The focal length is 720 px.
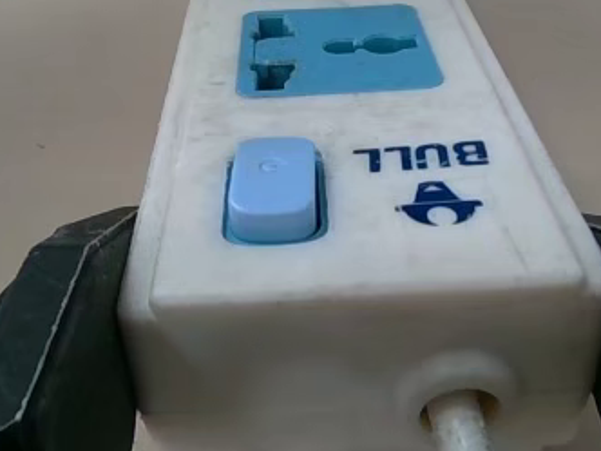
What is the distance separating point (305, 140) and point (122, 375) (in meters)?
0.036

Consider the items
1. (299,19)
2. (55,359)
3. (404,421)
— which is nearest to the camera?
(55,359)

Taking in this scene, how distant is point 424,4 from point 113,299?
8.6cm

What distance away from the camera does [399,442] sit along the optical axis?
0.090 metres

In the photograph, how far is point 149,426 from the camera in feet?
0.289

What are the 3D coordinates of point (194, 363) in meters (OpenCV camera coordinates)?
(-0.012, 0.015, 0.081)

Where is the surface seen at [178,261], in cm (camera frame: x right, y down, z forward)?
(-1.4, 0.4, 8.1)

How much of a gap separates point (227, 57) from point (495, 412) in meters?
0.070

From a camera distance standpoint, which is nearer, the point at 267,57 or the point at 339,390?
the point at 339,390

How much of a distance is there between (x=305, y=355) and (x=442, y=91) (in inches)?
1.91

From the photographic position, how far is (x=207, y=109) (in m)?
0.106

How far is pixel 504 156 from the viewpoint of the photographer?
0.304 feet

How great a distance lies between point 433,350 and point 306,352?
0.046 feet

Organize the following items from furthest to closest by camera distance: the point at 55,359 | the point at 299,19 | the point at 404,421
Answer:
1. the point at 299,19
2. the point at 404,421
3. the point at 55,359

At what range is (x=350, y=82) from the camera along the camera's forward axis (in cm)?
11.0

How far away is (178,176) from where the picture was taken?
0.094m

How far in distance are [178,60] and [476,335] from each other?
0.071 m

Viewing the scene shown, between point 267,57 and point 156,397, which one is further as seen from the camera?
point 267,57

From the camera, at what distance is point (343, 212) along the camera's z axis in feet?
0.282

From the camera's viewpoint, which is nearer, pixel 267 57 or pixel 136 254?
pixel 136 254

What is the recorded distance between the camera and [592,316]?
0.077 meters

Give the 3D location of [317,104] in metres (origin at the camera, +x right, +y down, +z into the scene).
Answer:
(0.003, -0.018, 0.106)

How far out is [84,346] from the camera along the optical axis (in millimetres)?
69
